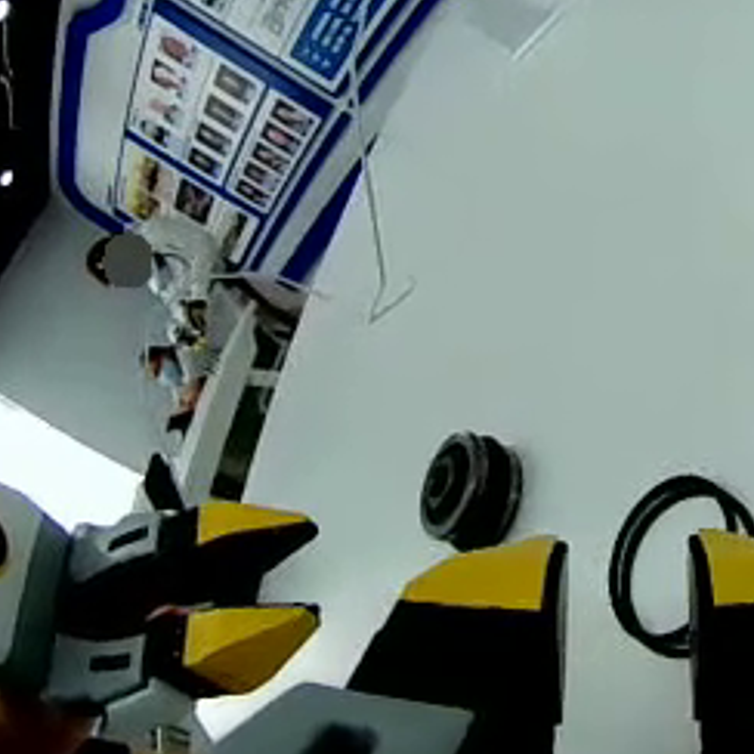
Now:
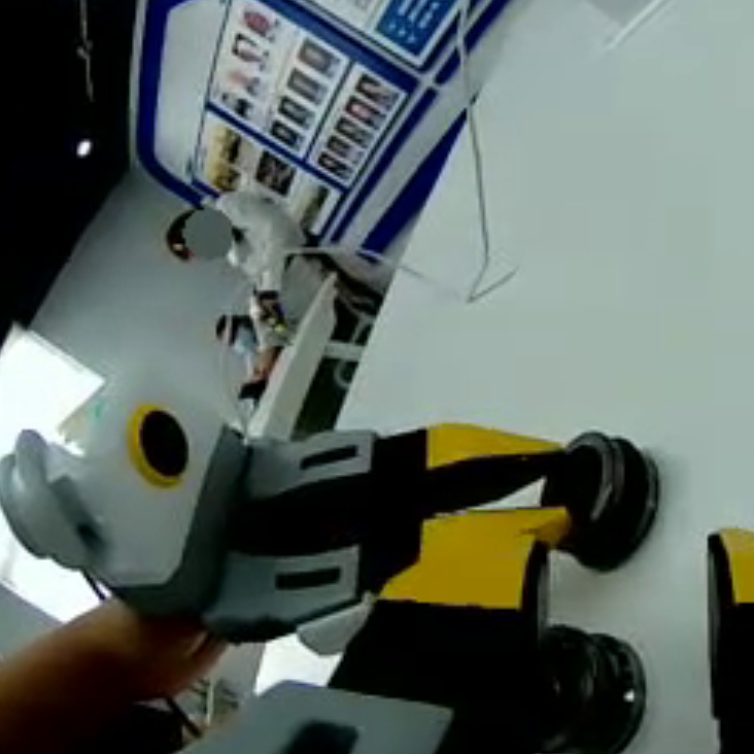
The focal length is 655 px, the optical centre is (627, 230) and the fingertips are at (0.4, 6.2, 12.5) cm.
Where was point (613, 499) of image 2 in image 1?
[478, 491]
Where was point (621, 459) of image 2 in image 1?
[485, 455]
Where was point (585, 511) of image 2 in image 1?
[455, 505]
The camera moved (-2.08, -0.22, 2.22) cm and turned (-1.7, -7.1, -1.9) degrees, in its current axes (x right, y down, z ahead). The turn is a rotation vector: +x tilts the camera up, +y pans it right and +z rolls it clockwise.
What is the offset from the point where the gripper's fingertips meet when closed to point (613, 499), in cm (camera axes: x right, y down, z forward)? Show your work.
In image 1: (478, 491)
Lens distortion: too large to triangulate
Depth ≈ 18.3 cm
Right of the camera ≈ -0.4 cm
Down from the camera ≈ 8.0 cm
Offset = (right, down, depth) − fingertips = (-0.4, 8.0, 18.3) − (0.4, 6.2, 12.5) = (-0.8, 1.8, 5.8) cm
Between the fingers? no
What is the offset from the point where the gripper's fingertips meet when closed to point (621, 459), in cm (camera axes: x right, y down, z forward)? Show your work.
In image 1: (485, 455)
Lens distortion: too large to triangulate
Depth ≈ 19.1 cm
Right of the camera ≈ -0.2 cm
Down from the camera ≈ 7.0 cm
Offset = (right, down, depth) − fingertips = (-0.2, 7.0, 19.1) − (0.4, 6.2, 12.5) = (-0.6, 0.8, 6.6) cm
Between the fingers? no
